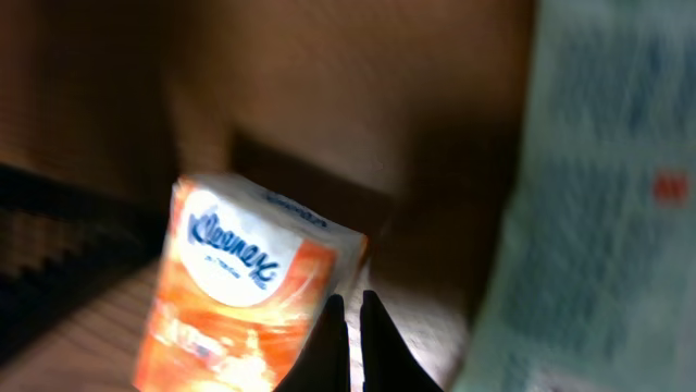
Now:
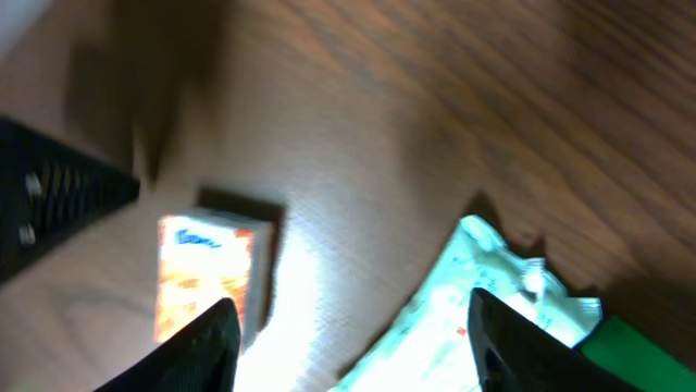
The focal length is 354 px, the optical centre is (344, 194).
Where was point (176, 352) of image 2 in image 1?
on the gripper
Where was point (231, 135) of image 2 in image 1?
[159, 72]
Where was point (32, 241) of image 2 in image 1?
moved
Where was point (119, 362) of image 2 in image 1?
out of view
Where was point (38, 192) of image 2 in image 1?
moved
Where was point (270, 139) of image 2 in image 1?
[207, 49]
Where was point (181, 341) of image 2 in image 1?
on the gripper
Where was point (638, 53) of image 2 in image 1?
out of view
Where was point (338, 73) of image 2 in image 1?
out of view
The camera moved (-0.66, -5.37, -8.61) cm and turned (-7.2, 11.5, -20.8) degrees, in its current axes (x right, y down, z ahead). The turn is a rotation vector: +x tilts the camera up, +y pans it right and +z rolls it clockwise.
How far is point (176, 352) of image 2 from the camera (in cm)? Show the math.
In image 1: it moves with the camera, so can't triangulate
Depth by eye: about 6.6 cm
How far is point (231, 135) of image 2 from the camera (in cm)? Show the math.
In image 1: (159, 72)
Lens distortion: small
Corrected for the turn = (159, 72) rotated by (7.2, -11.5, 20.8) degrees = (120, -85)
Parallax in y = -85 - 135 = -220 px
Pixels from centre = -85 - 194 = -279 px
Depth = (focal length * move down - pixels from centre * move ahead) / parallax = (354 * (-5.37) - (-279) * (-8.61)) / (-220) = (-1900.98 - 2402.19) / (-220) = -4303.17 / (-220) = 19.6 cm
